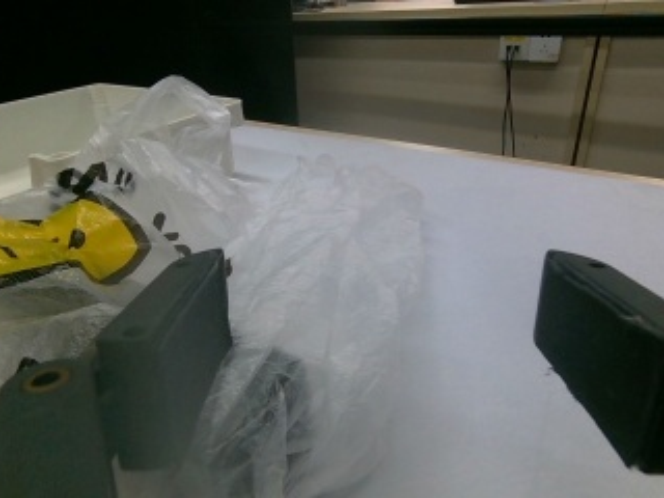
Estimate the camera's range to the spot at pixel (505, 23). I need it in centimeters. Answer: 102.6 cm
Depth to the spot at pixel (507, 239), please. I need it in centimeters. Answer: 33.5 cm
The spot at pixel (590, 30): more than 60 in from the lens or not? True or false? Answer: false
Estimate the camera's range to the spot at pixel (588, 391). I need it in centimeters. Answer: 8.2 cm
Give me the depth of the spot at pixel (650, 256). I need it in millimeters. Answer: 302 mm
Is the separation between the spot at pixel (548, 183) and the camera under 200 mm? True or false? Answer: false
